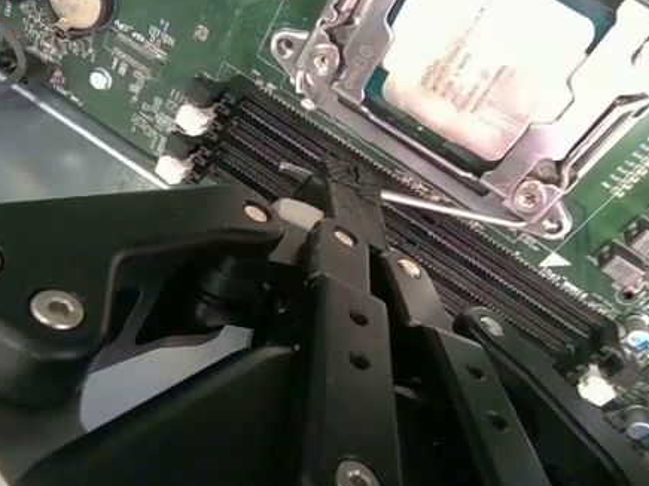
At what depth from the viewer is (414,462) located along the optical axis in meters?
0.080

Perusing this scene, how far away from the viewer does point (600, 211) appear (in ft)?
0.555

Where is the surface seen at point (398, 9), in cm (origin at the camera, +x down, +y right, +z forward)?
(-6.0, 1.9, 15.1)

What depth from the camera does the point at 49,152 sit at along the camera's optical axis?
190 millimetres

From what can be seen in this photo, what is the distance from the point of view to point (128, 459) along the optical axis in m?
0.061

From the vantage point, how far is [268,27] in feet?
0.560

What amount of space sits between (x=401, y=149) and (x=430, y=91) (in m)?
0.022

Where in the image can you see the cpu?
[496, 40]

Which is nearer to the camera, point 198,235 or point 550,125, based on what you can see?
point 198,235

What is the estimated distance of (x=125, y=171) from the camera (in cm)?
20.1

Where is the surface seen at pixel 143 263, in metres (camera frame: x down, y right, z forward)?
(0.003, -0.027, 0.088)

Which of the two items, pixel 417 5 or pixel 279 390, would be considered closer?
pixel 279 390

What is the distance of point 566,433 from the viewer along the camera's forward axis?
0.323 feet

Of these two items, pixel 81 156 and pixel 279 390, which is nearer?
pixel 279 390

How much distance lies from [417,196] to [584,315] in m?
0.063

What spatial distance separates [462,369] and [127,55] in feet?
0.501

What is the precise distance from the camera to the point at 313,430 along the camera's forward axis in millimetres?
68
